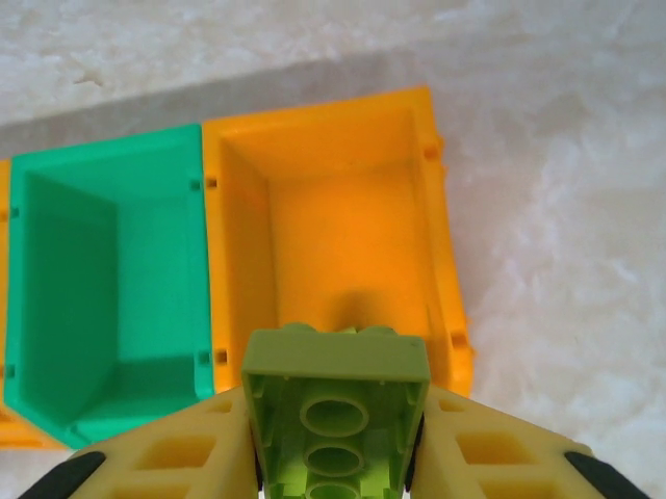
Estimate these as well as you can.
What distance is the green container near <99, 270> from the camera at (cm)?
Around 28.3 centimeters.
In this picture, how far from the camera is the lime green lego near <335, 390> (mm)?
Around 69 millimeters.
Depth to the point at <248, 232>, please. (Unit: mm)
Around 241 millimeters.
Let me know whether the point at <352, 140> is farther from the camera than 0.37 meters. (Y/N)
N.
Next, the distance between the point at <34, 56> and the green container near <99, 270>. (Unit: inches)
Around 8.2 inches.
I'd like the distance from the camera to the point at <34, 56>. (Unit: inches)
Around 13.5 inches.
